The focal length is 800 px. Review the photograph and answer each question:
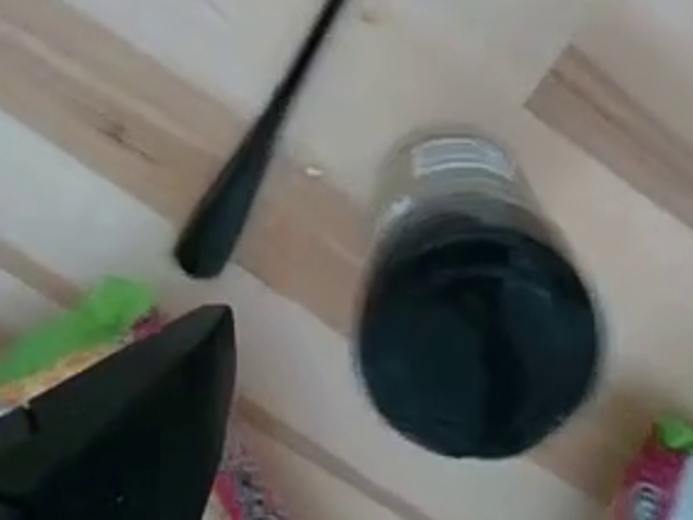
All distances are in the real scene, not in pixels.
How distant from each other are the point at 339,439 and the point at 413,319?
0.139 meters

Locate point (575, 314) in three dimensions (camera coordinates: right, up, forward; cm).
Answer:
(3.9, -0.9, 13.6)

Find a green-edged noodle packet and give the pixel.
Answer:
[67, 341]

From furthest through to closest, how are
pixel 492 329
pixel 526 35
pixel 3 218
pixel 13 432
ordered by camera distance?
1. pixel 3 218
2. pixel 526 35
3. pixel 492 329
4. pixel 13 432

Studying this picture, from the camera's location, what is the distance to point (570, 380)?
0.139m

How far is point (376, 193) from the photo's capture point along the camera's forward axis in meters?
0.238

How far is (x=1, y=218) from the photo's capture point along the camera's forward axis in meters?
0.250

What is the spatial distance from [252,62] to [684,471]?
0.174 m

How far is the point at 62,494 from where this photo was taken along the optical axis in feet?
0.215

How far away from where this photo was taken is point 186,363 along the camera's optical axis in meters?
0.090

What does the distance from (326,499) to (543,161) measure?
134 mm

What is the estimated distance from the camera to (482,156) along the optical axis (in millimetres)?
191

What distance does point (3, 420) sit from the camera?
0.245ft

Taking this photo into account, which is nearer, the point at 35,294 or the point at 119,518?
the point at 119,518

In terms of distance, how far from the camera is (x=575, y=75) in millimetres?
224

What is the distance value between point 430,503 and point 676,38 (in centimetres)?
16.8

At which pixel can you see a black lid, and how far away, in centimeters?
(474, 309), 13.5 centimeters

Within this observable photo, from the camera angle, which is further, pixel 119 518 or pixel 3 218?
pixel 3 218

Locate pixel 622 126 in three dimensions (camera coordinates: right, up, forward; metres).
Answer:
(0.081, 0.039, 0.228)
